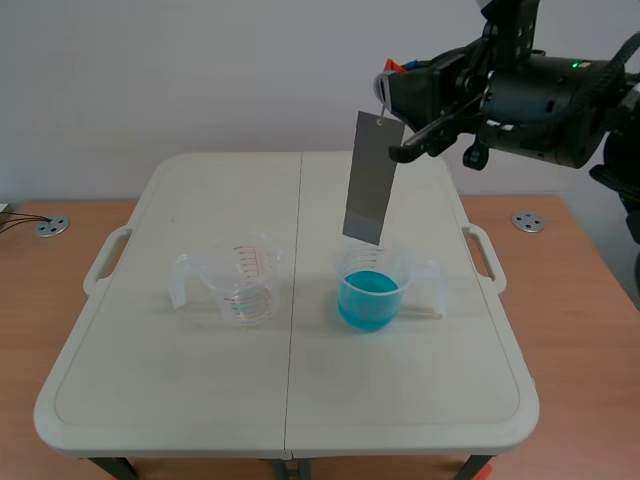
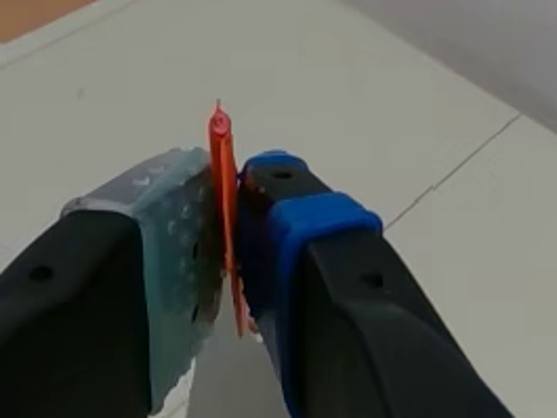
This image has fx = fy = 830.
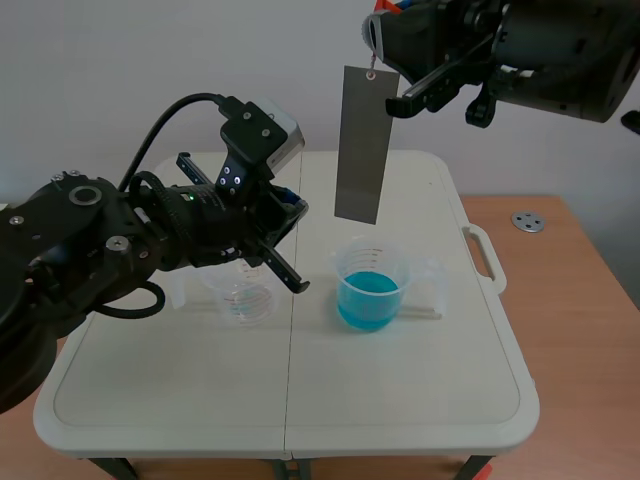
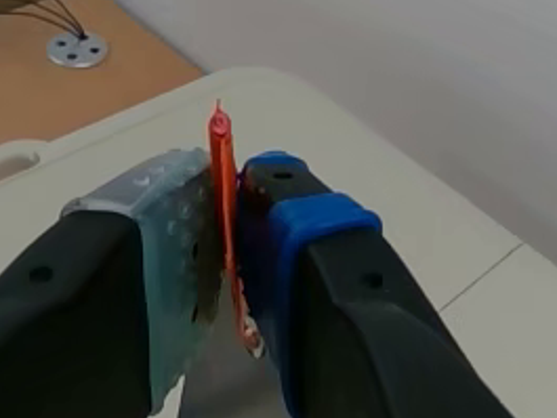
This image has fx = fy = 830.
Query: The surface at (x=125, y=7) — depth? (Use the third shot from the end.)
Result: Around 57 cm
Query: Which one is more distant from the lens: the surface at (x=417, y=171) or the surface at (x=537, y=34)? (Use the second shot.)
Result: The surface at (x=537, y=34)
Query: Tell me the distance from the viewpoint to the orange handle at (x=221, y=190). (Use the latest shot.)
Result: Around 13 cm
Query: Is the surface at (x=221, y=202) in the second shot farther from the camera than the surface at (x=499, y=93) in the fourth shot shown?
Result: No
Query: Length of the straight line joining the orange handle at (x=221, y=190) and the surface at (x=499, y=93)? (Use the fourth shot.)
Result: Around 62 cm
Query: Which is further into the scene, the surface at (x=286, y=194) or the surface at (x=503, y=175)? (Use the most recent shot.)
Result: The surface at (x=503, y=175)
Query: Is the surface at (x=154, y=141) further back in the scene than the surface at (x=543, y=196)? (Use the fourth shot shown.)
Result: No
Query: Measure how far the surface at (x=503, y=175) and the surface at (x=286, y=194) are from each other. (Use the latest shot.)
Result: Around 67 cm
